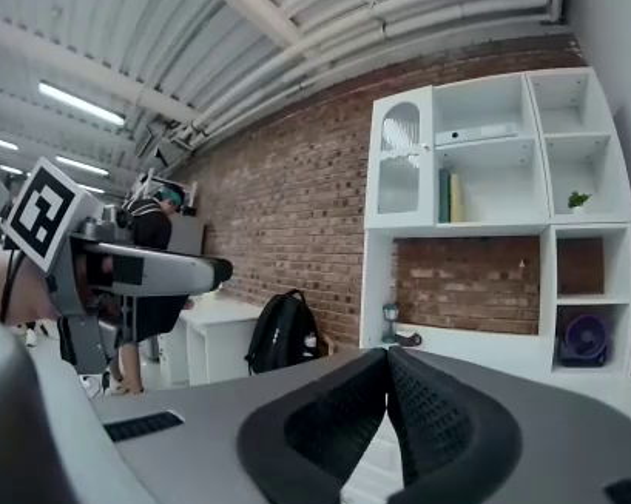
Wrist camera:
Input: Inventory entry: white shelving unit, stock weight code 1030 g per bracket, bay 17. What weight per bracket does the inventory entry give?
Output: The entry gives 1030 g per bracket.
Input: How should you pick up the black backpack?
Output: By its top handle or a strap.
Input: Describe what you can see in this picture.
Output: A gripper's dark fingers are in the foreground of a room with a brick wall, a white shelving unit, a black backpack by a white cabinet, and a person standing on the left.
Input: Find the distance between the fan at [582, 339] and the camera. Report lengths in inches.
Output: 17.3 inches
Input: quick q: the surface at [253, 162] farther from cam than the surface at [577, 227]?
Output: yes
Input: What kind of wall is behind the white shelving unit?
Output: A brick wall.
